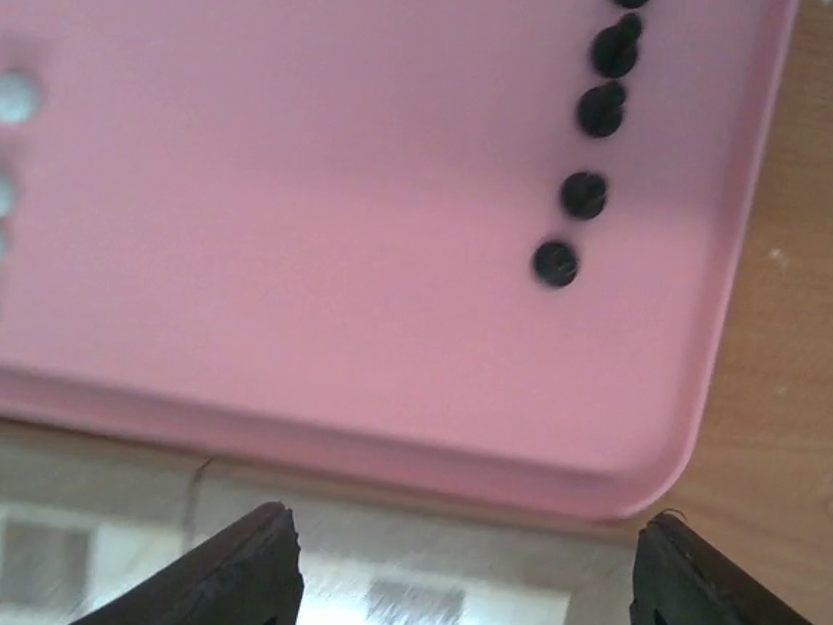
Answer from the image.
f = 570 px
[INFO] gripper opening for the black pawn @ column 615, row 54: 1.4 cm
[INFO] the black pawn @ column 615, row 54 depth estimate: 17.7 cm
